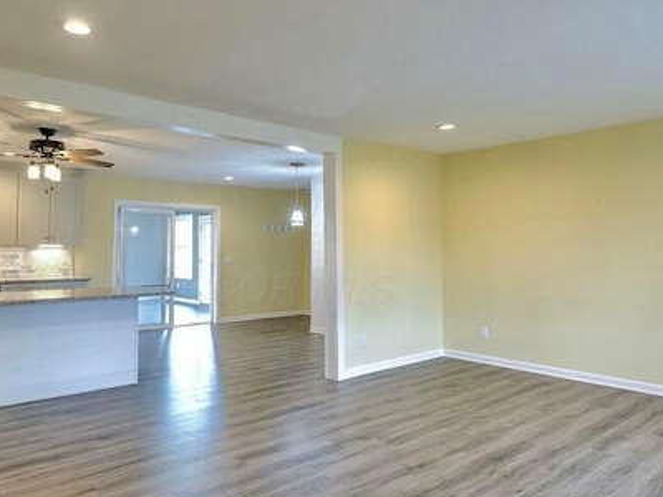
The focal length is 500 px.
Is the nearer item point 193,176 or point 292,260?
point 193,176

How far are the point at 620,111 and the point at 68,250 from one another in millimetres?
7190

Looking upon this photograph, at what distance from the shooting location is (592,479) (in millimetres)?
3047

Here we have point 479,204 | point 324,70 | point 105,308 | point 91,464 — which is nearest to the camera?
point 91,464

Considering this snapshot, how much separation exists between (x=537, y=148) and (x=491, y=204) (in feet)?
2.57

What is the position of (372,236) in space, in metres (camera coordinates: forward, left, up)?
(5.79, -0.44, 0.13)

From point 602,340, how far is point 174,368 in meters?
4.62

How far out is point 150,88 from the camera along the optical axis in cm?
380

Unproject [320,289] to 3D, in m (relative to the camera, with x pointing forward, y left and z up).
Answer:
(8.18, 0.20, -0.68)

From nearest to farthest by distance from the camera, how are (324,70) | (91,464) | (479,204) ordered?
(91,464) → (324,70) → (479,204)

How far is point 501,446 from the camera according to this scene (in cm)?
352

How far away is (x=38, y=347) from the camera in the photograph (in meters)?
4.30

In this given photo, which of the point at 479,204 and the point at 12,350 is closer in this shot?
the point at 12,350

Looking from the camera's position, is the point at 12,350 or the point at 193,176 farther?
the point at 193,176

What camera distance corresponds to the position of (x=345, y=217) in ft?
18.1

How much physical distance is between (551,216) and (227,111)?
3635 millimetres

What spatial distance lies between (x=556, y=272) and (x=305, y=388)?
300 cm

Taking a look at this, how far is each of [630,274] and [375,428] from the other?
3102mm

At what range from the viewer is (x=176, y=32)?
2.90 m

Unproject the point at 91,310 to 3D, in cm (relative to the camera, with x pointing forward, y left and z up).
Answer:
(469, 236, -61)

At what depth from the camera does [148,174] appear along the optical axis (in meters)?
7.96

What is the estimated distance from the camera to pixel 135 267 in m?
8.26

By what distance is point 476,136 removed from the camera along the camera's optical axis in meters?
5.68
